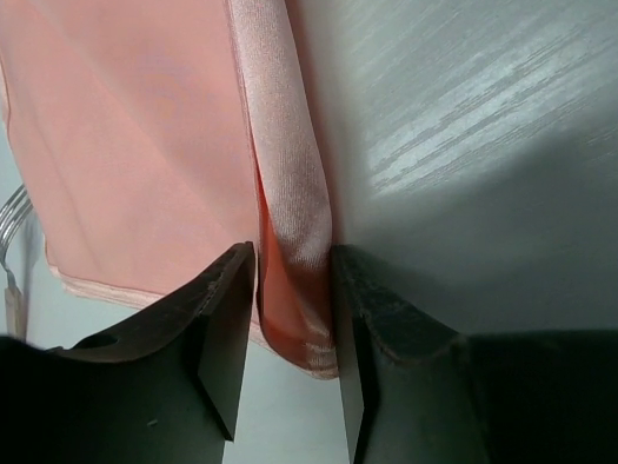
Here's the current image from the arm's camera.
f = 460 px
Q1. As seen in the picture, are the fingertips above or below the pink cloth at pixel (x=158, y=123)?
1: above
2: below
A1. 2: below

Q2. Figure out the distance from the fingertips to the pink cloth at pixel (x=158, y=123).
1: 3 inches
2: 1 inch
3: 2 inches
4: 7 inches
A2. 1: 3 inches

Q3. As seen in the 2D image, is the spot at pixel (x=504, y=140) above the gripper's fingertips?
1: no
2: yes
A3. 2: yes

